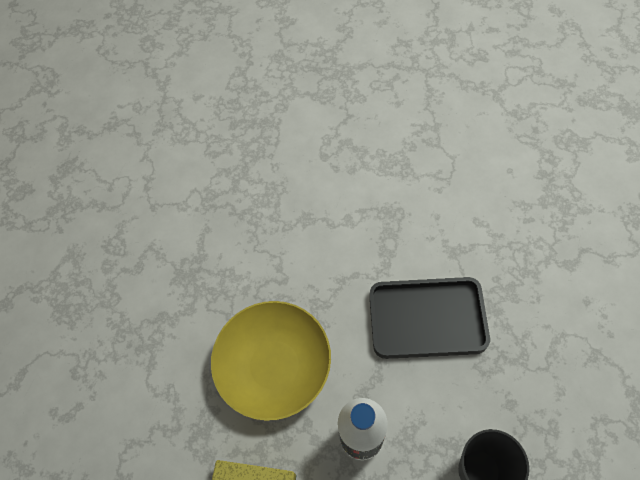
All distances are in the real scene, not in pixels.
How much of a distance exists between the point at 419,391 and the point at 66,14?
1.111 metres

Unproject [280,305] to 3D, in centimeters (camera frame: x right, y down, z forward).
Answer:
(-6.3, 10.4, 93.2)

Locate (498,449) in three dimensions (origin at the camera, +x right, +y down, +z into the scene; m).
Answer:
(0.249, 0.292, 0.815)

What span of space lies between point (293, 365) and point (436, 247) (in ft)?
1.039

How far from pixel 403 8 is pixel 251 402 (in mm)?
882

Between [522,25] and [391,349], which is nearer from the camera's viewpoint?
[391,349]

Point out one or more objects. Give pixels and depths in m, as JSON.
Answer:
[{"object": "tray", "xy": [428, 318], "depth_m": 0.949}]

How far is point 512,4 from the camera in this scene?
1.249 meters

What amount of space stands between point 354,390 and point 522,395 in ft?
0.839

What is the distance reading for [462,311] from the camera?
951 millimetres

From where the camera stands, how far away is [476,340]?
92.9 cm

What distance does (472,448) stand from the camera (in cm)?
83.3

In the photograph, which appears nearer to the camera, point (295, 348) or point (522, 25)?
point (295, 348)

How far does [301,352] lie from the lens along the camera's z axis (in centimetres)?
93.4

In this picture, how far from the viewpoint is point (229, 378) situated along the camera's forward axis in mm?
906

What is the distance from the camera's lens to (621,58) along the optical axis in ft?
3.832

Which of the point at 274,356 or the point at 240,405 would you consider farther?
the point at 274,356

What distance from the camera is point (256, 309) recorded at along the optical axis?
0.934 m
